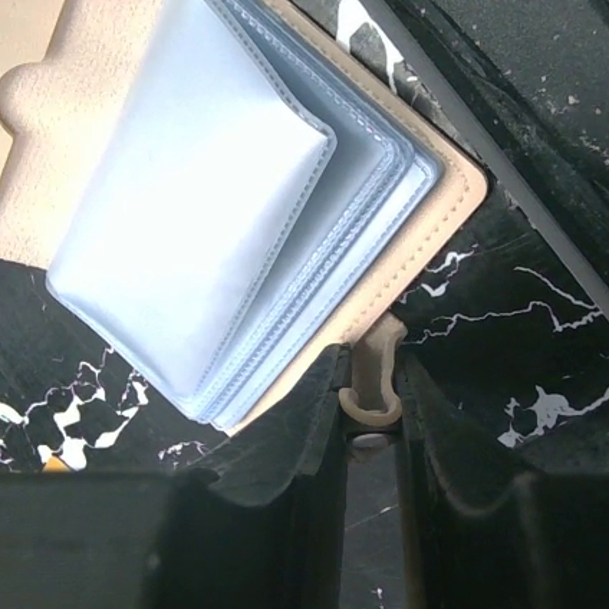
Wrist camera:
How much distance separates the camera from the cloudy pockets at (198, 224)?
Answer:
14 cm
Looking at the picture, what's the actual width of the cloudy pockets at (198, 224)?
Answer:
7 cm
